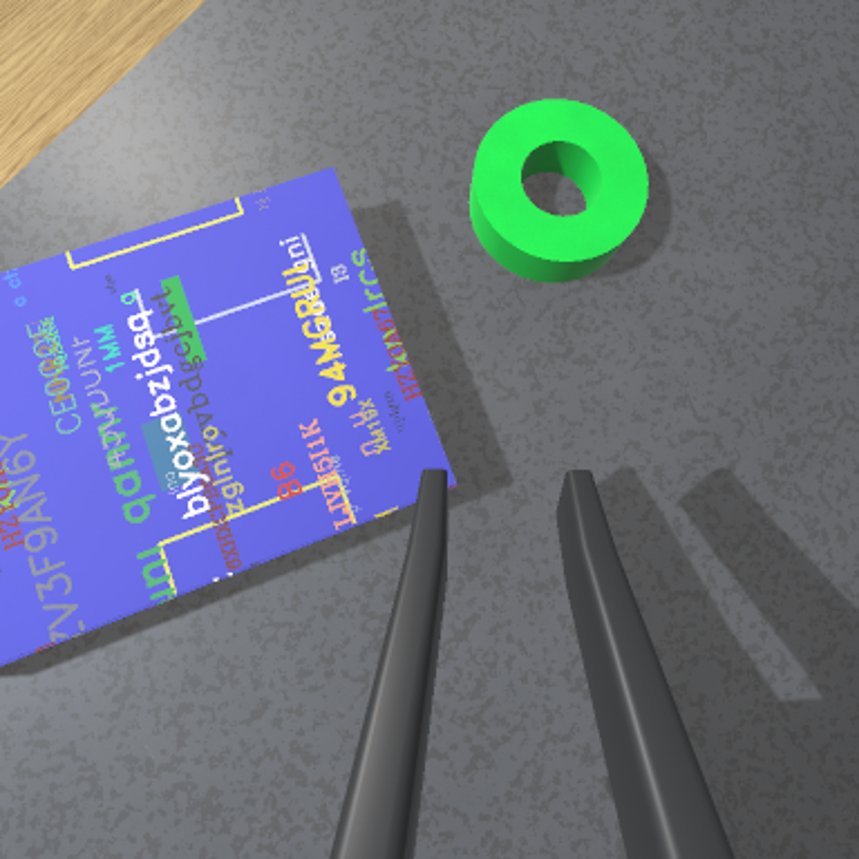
[request] Hey, is the roll of tape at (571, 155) within 7 centimetres of your fingertips right now? Return a boolean.
[reply] false
[request] In this image, how far are the gripper's fingertips from the book (centimeters)?
[reply] 12.8
[request] How far left or right should I steer the arm to line up with the surface at (737, 135) (centimeters)? Use signs: + is left.
[reply] -11.0
[request] How far forward along the gripper's pointing direction does the surface at (737, 135) sit relative to the gripper's fingertips (centimeters)?
[reply] 17.8
[request] In this picture, how far from the camera is the surface at (52, 222) (centimeters)?
[reply] 20.5
[request] Do we move right or left to line up with the surface at (52, 222)?
[reply] left
